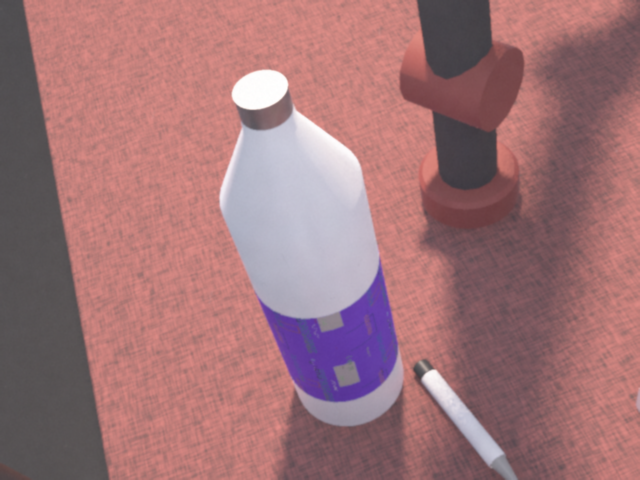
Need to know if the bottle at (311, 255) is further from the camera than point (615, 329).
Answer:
no
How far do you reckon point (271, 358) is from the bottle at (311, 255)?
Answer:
I get 0.240m.
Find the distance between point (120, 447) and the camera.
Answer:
I'd say 0.689m.
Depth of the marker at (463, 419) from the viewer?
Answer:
0.635m.
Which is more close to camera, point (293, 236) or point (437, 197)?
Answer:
I'd say point (293, 236).
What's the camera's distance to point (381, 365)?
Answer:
0.620m from the camera.
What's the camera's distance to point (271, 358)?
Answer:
Depth: 0.716m.
